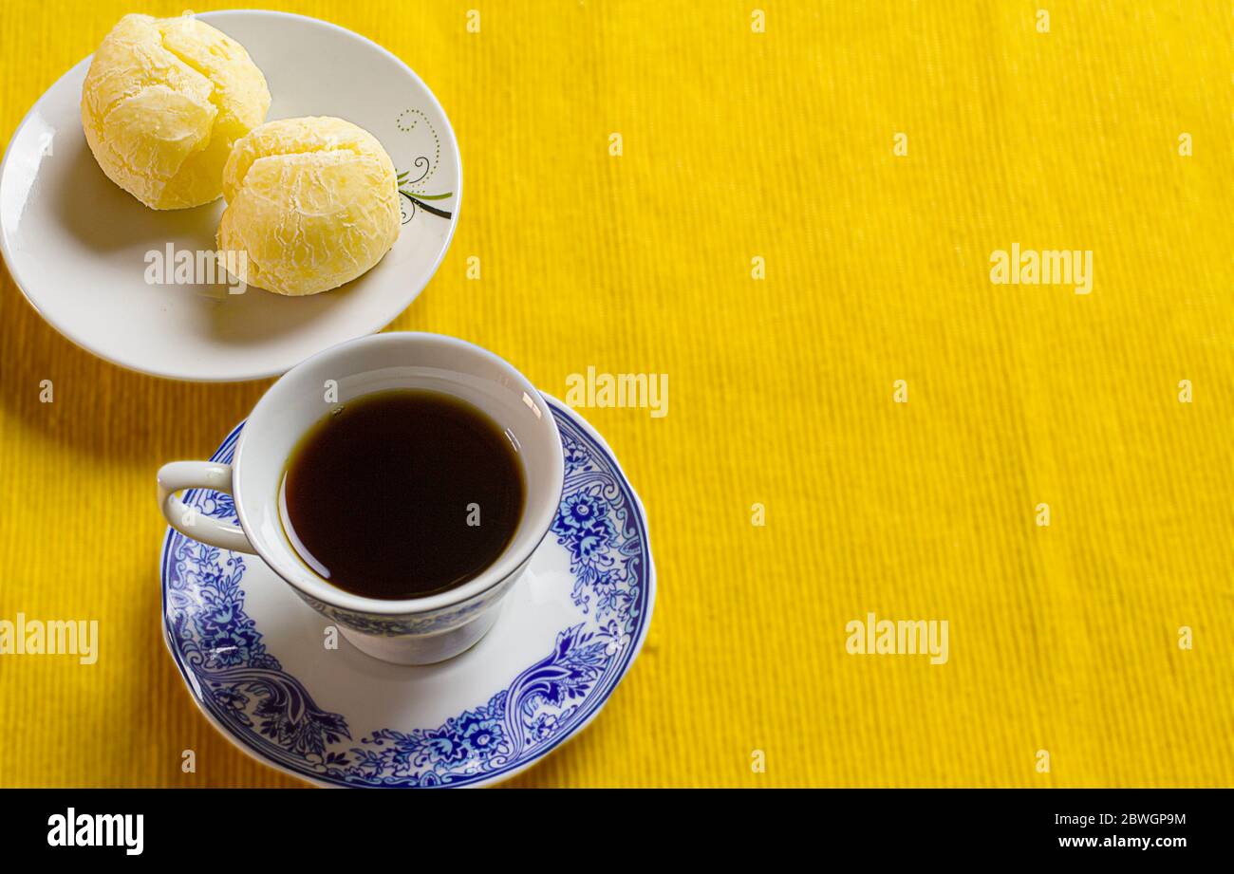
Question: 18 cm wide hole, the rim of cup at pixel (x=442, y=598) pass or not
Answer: Yes.

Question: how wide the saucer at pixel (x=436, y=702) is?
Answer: 13.3 cm.

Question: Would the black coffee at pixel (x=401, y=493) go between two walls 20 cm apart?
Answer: Yes.

